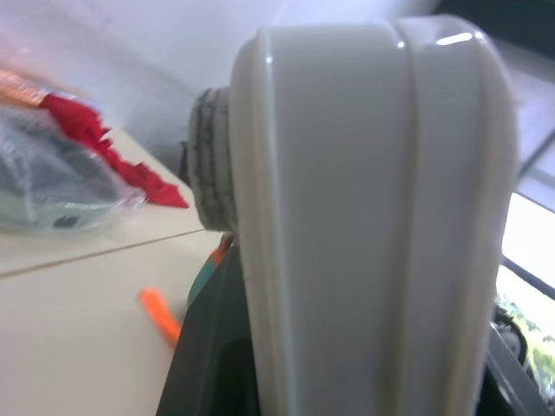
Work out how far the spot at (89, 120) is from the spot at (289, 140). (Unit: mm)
500
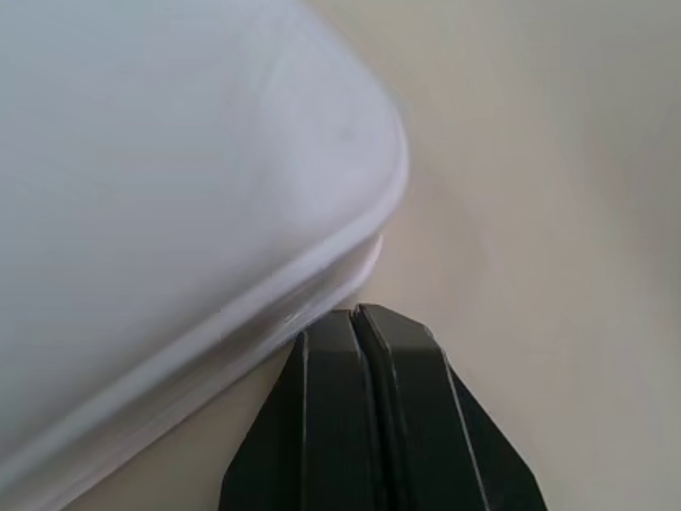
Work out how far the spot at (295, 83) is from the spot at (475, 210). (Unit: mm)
37
